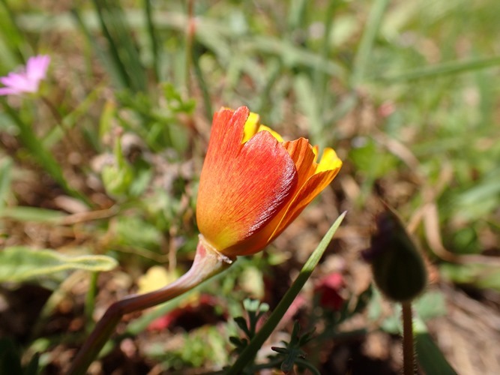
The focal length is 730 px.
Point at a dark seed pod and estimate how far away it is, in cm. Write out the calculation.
Location: (396, 260)
Edges: (381, 213), (408, 301)
Apparent span = √((408 − 381)² + (301 − 213)²) = 92 px
Physical span ≈ 1.8 cm
Distance = focal length × physical span / apparent span = 730 × 1.8 / 92 = 14.3 cm
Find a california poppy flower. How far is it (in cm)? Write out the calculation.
Location: (255, 183)
Edges: (205, 246), (300, 138)
Apparent span = √((300 − 205)² + (246 − 138)²) = 144 px
Physical span ≈ 2.8 cm
Distance = focal length × physical span / apparent span = 730 × 2.8 / 144 = 14.2 cm
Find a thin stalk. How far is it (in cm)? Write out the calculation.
Location: (91, 298)
Edges: (88, 331), (94, 272)
Apparent span = √((94 − 88)² + (331 − 272)²) = 59 px
Physical span ≈ 1.5 cm
Distance = focal length × physical span / apparent span = 730 × 1.5 / 59 = 18.6 cm
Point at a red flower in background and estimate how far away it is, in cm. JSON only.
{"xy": [330, 291], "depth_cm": 19.4}
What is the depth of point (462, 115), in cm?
27.4
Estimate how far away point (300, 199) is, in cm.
14.3
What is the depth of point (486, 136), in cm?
25.9
